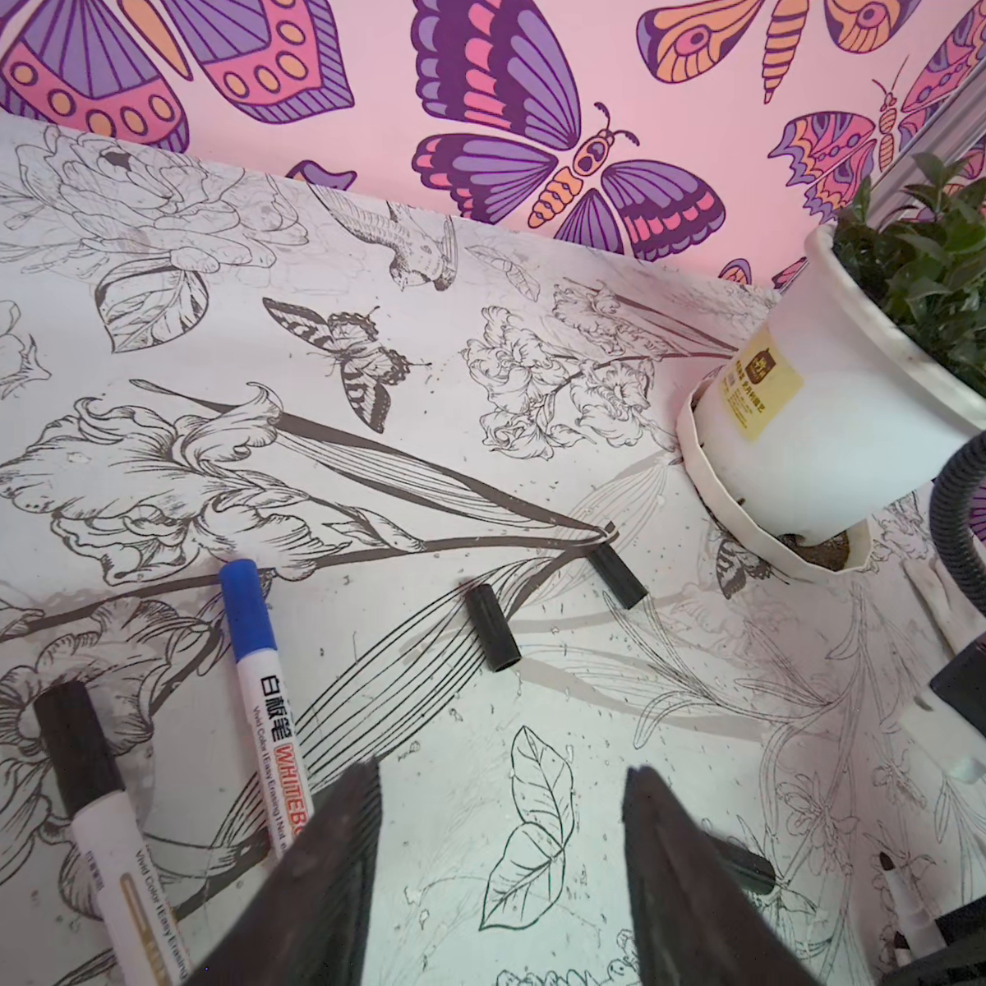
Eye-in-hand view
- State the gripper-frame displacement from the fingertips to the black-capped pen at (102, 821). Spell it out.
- left eleven centimetres / down six centimetres / forward four centimetres
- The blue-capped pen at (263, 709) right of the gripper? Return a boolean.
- false
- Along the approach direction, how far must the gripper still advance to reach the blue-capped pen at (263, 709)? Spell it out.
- seven centimetres
